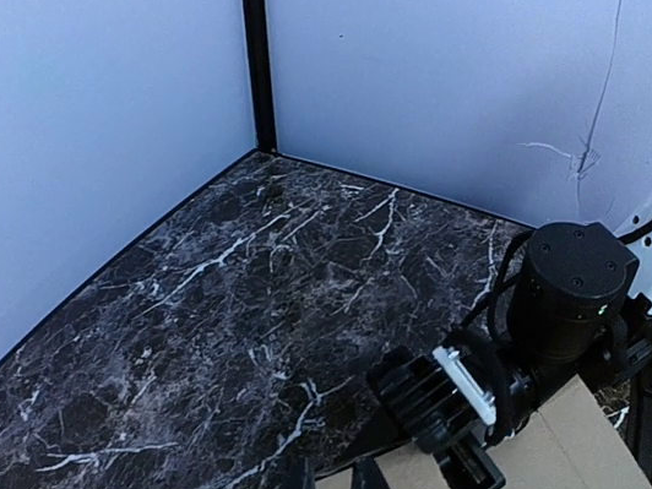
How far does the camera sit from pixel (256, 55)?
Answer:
Close to 74.3 centimetres.
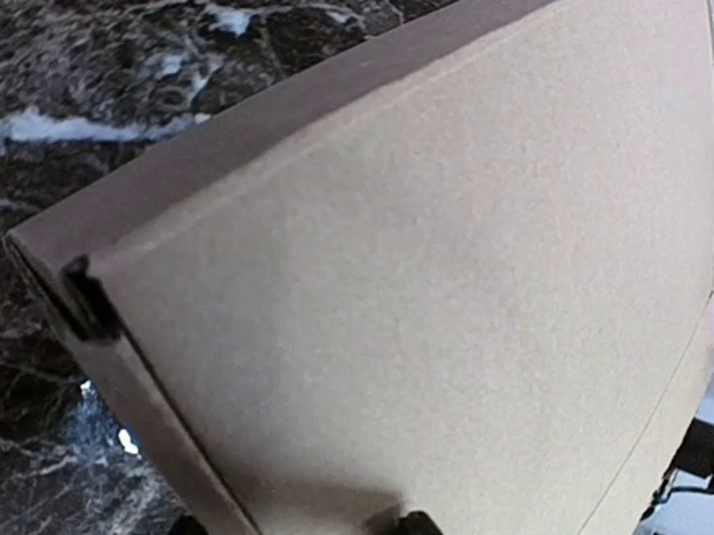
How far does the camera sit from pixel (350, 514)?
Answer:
Close to 8.3 centimetres.
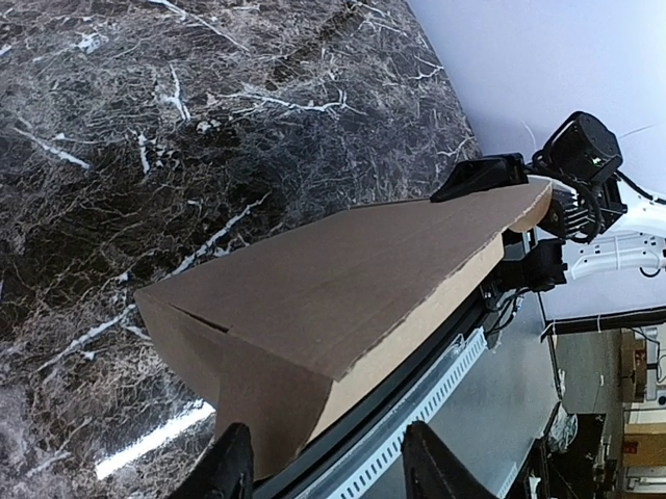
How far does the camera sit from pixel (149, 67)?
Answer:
Close to 30.3 centimetres.
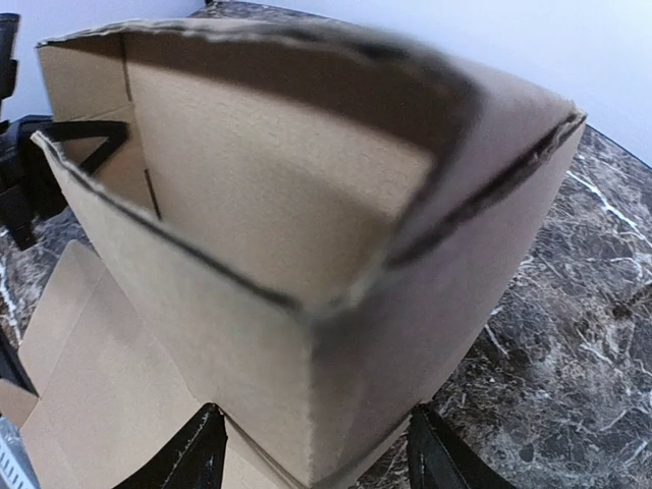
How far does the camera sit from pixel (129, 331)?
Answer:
Close to 29.2 centimetres.
